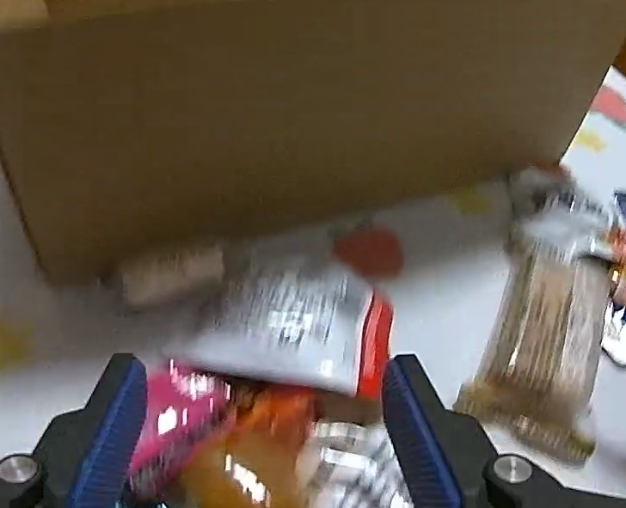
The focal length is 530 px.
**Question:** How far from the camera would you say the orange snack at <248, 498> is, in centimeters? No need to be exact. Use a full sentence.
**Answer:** In camera coordinates, the orange snack at <248, 498> has a depth of 14 cm.

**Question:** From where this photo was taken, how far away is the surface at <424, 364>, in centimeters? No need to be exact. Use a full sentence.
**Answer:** As far as I can tell, the surface at <424, 364> is 21 cm from the camera.

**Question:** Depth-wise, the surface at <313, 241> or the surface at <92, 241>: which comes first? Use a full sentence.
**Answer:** Out of the surface at <313, 241> and the surface at <92, 241>, closest to the camera is the surface at <92, 241>.

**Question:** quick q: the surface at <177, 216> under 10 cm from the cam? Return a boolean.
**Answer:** False

